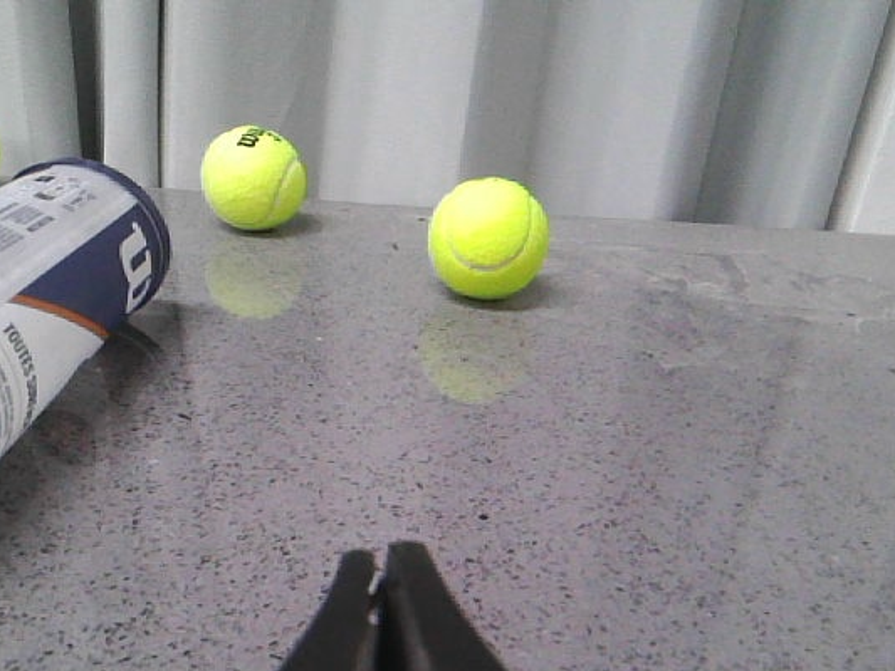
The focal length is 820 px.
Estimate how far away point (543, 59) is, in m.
0.613
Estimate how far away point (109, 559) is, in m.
0.244
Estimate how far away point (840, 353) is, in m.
0.428
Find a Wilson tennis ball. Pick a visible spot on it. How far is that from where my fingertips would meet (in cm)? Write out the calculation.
Where the fingertips would meet: at (403, 609), depth ≈ 11.7 cm
Wilson tennis ball: at (486, 227), depth ≈ 43.1 cm
Ahead = object depth - fingertip depth = 43.1 - 11.7 = 31.4 cm
Right of the fingertips ≈ 5.1 cm
Down from the fingertips ≈ -11.3 cm
Straight-line distance = √(ahead² + right² + down²) = √(31.4² + 5.1² + (-11.3)²) = 33.8 cm
